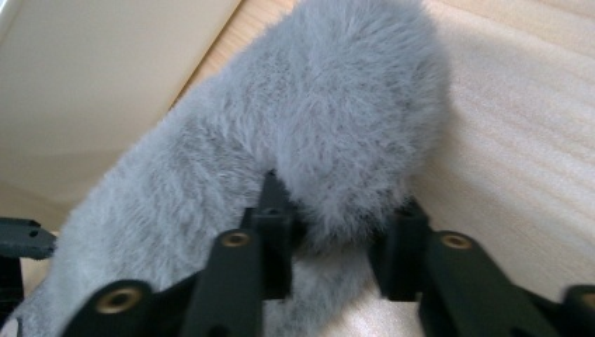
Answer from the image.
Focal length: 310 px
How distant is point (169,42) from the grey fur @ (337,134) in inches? 5.6 in.
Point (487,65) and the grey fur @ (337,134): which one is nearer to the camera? The grey fur @ (337,134).
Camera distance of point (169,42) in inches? 7.0 in.
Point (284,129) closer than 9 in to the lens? Yes.
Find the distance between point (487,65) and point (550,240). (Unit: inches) 2.4 in.
